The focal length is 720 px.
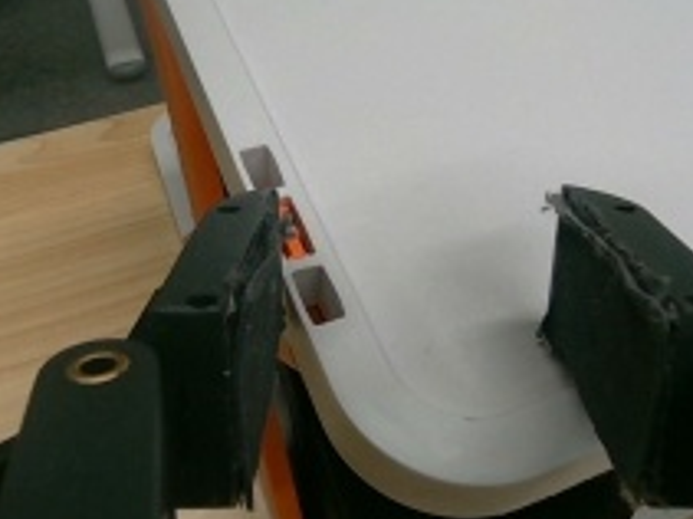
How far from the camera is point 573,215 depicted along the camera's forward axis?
104mm

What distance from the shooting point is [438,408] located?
0.108 m

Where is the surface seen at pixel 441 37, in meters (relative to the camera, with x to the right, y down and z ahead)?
(0.026, -0.061, 0.192)

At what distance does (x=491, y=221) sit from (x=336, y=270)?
0.145 ft

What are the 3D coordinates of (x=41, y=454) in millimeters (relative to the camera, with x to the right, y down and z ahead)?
(-25, 16, 59)

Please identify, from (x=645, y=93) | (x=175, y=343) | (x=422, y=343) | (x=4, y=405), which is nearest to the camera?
(x=175, y=343)

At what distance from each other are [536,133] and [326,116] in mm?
52

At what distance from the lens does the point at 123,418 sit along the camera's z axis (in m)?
0.063

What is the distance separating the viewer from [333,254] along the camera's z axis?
133 mm

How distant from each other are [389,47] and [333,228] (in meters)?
0.065

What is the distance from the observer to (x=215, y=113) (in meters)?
0.162

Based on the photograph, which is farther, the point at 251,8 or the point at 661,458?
the point at 251,8

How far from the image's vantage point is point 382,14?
0.197 meters

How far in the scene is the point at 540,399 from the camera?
11.1cm

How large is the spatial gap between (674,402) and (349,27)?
0.473 feet

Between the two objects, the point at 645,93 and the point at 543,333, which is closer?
the point at 543,333

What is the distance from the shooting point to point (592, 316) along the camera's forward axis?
0.094 m

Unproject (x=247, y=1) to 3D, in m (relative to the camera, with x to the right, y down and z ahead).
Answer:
(-0.028, -0.073, 0.196)

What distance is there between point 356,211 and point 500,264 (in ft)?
0.108

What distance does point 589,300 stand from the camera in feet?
0.311

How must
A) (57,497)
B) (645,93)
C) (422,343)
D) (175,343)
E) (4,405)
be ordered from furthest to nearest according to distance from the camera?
(4,405) → (645,93) → (422,343) → (175,343) → (57,497)

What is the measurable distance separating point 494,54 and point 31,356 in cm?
28.0
